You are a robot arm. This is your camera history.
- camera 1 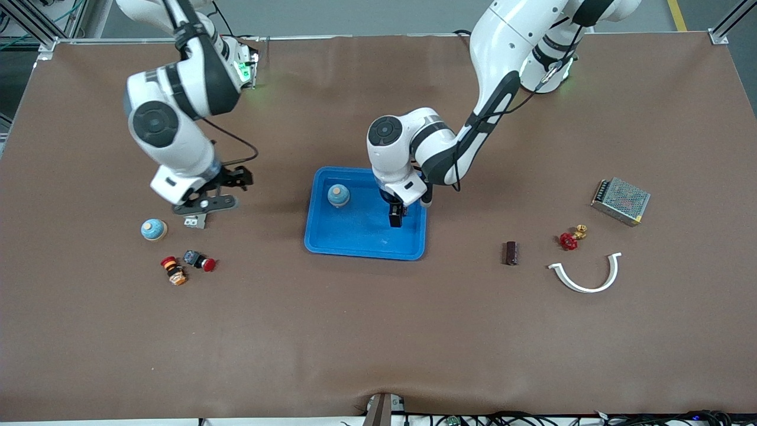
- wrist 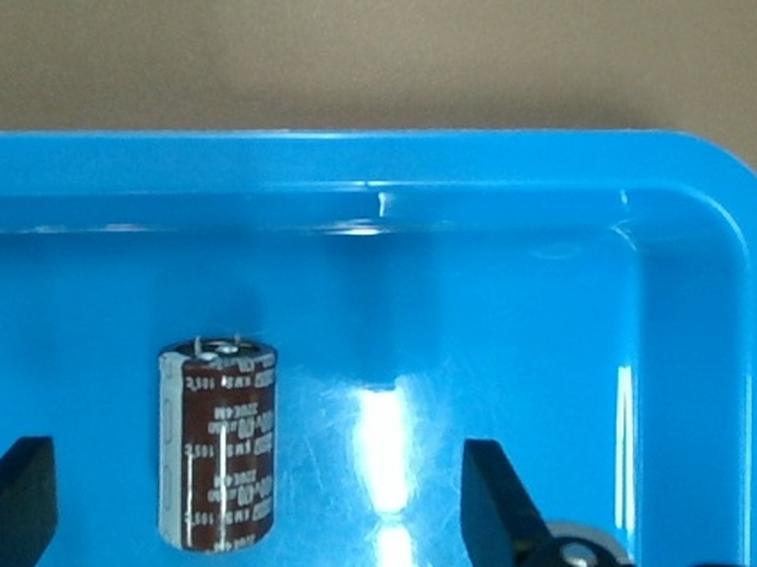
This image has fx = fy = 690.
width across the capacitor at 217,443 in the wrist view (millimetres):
28
